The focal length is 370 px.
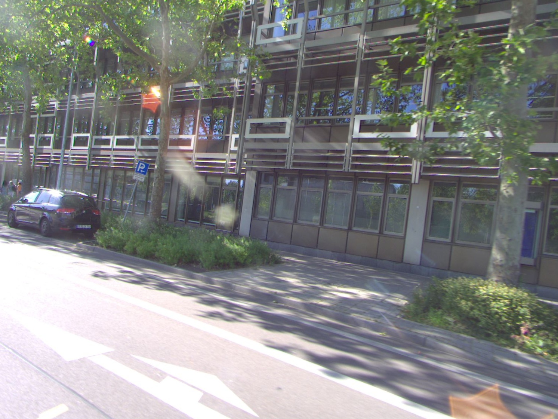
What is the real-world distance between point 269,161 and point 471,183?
7.61 metres

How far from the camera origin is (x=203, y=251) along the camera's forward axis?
31.7 feet

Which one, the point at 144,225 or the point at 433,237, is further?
the point at 433,237

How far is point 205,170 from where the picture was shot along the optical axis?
72.0 feet

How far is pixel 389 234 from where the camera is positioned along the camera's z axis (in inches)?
557

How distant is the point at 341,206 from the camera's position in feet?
50.6

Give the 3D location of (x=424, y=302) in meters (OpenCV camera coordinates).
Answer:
(3.34, 2.04, 8.49)

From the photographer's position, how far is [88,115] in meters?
28.3

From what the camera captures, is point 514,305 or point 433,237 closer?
point 514,305

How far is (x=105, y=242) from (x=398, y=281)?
9.11m

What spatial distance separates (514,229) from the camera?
282 inches

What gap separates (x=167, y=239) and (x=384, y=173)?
27.0ft

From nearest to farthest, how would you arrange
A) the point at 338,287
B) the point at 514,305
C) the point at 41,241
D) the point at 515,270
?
the point at 514,305 → the point at 515,270 → the point at 338,287 → the point at 41,241

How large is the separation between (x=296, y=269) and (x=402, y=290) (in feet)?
10.0

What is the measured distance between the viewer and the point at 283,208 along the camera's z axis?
54.4 feet

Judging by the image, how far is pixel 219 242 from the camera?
35.0 feet

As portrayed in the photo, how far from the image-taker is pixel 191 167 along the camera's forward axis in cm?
2121

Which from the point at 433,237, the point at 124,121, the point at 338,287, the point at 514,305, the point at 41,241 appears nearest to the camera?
the point at 514,305

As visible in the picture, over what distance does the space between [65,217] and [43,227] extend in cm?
101

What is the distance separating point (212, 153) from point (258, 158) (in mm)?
5830

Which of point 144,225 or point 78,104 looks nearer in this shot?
point 144,225

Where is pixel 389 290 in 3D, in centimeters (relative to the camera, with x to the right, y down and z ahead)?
(283, 200, 948)

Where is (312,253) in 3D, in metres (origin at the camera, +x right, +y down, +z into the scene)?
(1.41, 1.76, 15.53)
